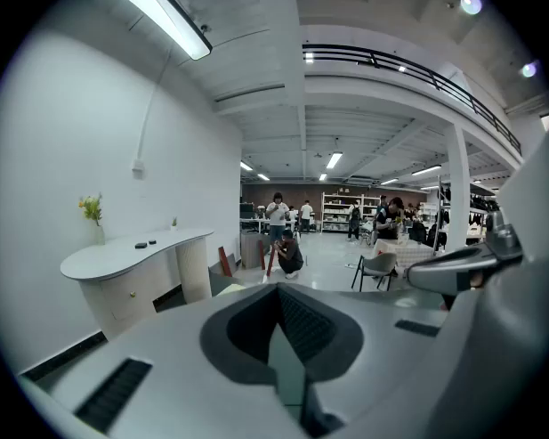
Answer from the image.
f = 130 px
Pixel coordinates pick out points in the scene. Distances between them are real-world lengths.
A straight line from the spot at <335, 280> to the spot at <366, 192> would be 4.45 metres long.
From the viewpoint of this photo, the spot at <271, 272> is 2.44 metres away.
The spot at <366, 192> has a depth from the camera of 4.88 metres.
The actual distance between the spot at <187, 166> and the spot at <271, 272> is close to 2.19 metres.
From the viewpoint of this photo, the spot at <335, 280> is 2.12 metres away.
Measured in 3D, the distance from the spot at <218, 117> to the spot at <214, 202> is 1.35 metres.
